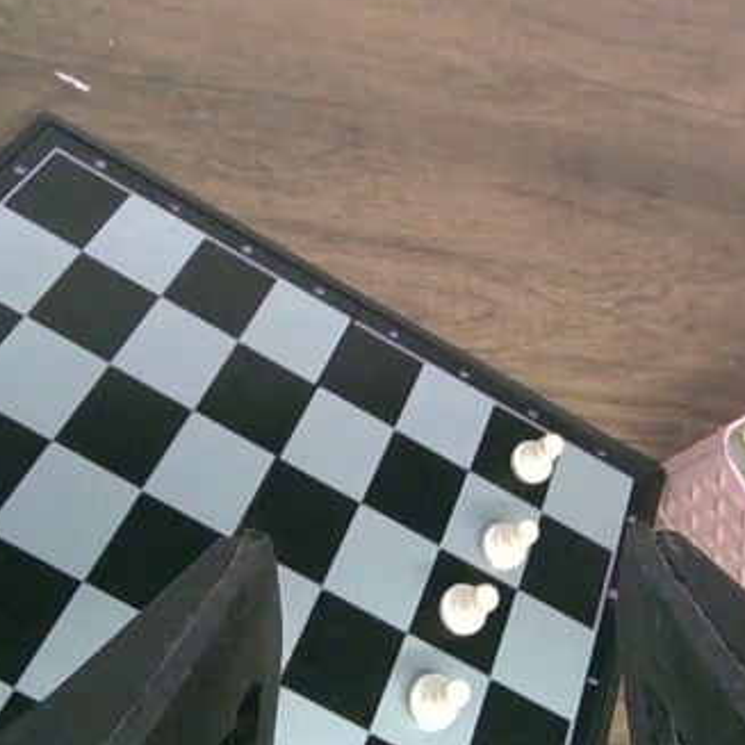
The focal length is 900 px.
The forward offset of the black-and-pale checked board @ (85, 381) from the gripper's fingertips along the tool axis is 17.5cm.
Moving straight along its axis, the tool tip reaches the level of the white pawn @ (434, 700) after 11.9cm.
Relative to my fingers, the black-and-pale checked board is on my left.
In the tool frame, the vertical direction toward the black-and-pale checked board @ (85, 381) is down.
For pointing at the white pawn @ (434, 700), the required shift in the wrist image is down.
